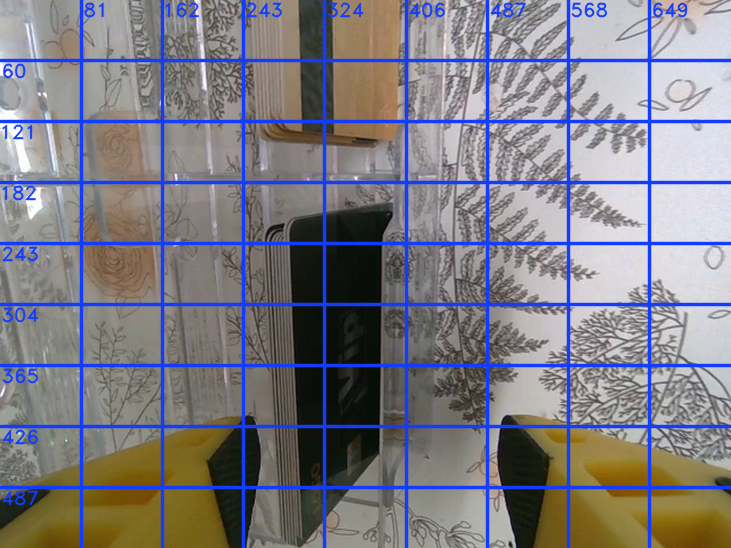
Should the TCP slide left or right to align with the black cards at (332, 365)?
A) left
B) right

A

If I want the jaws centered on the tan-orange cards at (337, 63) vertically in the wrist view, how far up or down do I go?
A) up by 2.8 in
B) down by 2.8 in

A

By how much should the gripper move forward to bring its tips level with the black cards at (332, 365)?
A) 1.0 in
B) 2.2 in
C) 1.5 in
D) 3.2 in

A

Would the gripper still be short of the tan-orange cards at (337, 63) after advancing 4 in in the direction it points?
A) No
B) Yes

A

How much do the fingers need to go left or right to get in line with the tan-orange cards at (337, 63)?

Left by 0.4 in

